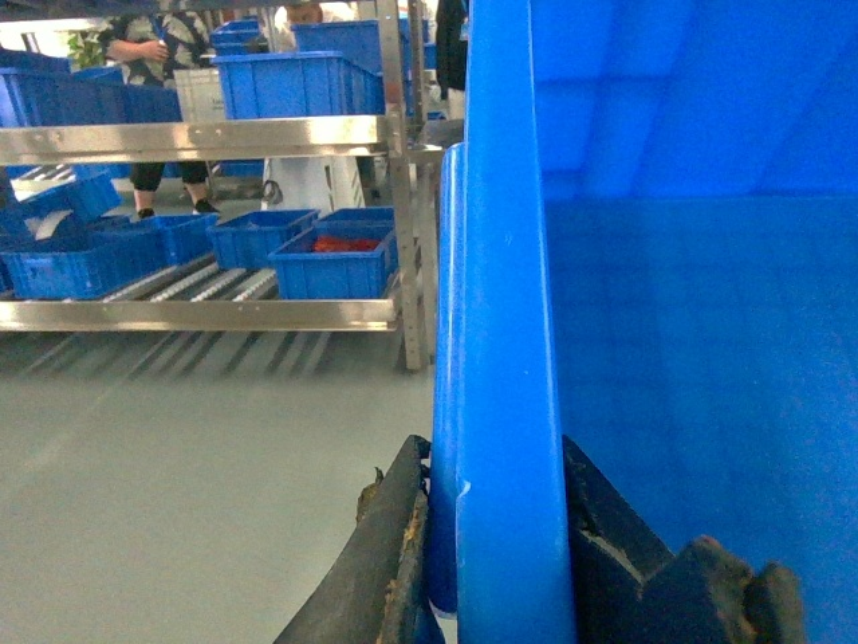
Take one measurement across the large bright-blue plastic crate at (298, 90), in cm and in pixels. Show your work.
True span ≈ 15.2 cm
Edge pixels: (297, 54), (300, 115)
Span in pixels = √((300 - 297)² + (115 - 54)²) = 61 px
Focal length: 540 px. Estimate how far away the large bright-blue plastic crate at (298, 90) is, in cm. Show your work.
Depth = focal length × true span / span in pixels = 540 × 15.2 / 61 = 134.6 cm
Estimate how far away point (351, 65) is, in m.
1.505
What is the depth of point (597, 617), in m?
0.068
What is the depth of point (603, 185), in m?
0.284
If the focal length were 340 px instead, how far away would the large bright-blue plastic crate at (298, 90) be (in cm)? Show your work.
Depth = focal length × true span / span in pixels = 340 × 15.2 / 61 = 84.7 cm
